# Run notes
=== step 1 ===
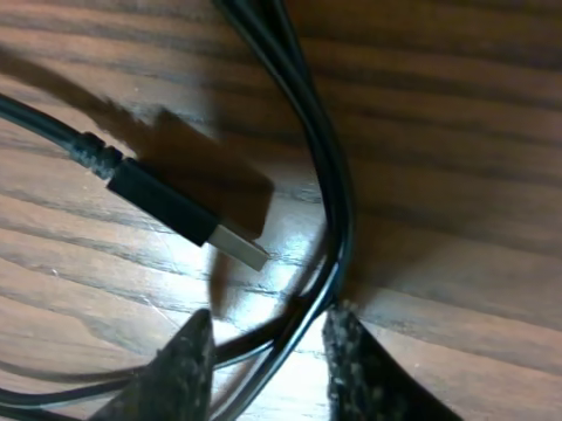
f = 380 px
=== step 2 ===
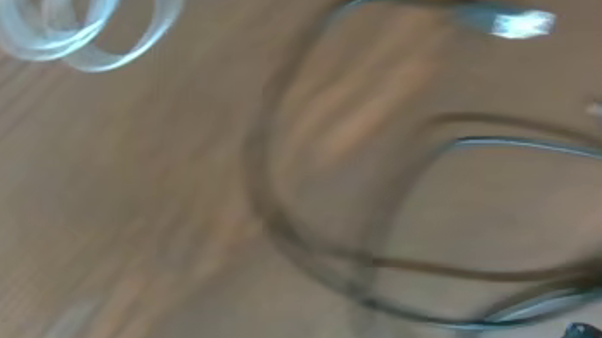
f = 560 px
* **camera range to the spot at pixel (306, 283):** 14.2 inches
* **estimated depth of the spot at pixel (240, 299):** 14.7 inches
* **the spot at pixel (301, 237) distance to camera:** 14.4 inches
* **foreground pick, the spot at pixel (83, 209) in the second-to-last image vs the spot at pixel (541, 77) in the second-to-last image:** The spot at pixel (541, 77) in the second-to-last image
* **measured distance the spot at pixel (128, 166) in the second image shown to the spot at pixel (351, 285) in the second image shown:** 7.1 inches
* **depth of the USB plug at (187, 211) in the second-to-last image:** 3.1 inches
